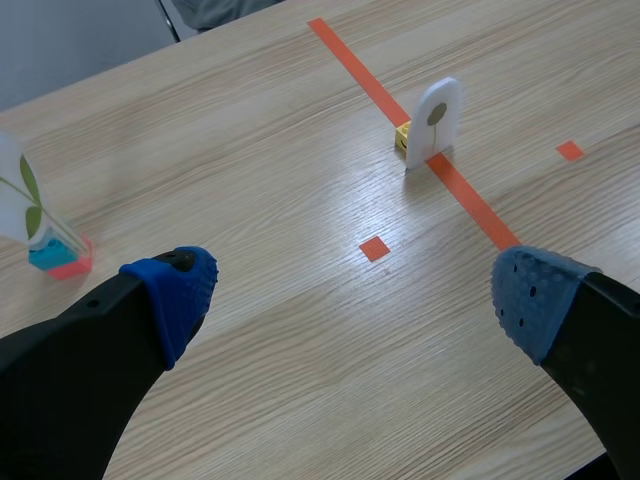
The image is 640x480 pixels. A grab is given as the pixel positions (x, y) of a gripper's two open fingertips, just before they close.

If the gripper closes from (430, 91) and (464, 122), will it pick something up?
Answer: Yes

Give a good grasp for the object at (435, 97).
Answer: [[393, 131], [475, 98]]

